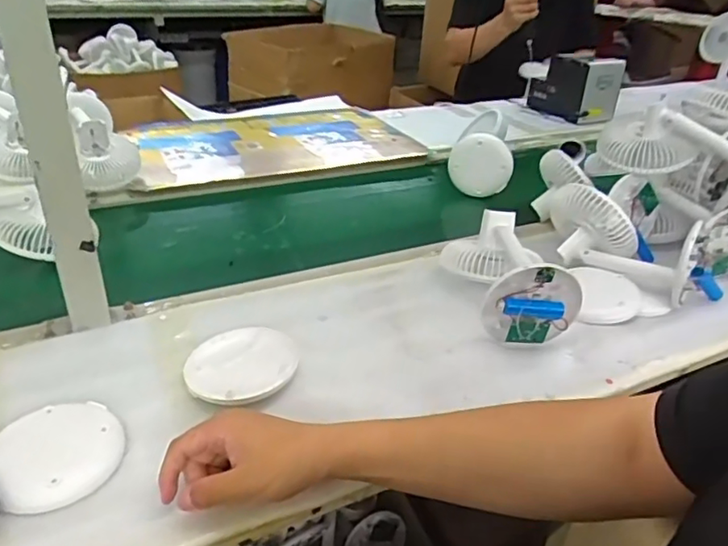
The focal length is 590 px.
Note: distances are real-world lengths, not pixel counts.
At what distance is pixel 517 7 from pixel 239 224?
2.935ft

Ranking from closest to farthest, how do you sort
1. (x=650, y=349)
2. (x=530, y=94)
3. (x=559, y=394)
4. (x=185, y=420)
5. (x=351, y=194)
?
(x=185, y=420)
(x=559, y=394)
(x=650, y=349)
(x=351, y=194)
(x=530, y=94)

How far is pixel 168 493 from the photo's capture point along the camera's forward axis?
451mm

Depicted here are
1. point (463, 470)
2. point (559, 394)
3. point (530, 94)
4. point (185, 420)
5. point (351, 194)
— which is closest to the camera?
point (463, 470)

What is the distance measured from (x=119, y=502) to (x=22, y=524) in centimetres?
6.8

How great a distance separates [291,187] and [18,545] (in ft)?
2.34

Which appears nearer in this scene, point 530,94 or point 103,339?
point 103,339

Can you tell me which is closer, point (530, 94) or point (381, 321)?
point (381, 321)

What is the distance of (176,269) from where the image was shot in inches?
32.97

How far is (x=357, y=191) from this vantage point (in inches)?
40.35

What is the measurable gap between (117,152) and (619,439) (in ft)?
2.94

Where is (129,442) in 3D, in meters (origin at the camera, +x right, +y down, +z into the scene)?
(-0.208, 0.150, 0.521)

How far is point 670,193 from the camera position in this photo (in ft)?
2.79

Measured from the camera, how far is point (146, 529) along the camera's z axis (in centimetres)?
45.2

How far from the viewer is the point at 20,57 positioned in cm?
50.2

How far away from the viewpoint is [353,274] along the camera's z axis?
30.93 inches

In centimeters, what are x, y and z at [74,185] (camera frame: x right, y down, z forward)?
(-28.9, -8.8, 58.4)

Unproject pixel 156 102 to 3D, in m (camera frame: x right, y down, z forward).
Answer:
(-0.582, -0.480, 1.641)

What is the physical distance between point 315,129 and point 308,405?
0.86 metres

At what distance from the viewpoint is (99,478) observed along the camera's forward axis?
0.48 m

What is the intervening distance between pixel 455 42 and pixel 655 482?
1.41 meters

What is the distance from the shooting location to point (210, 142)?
3.884 ft

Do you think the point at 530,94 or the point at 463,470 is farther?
the point at 530,94
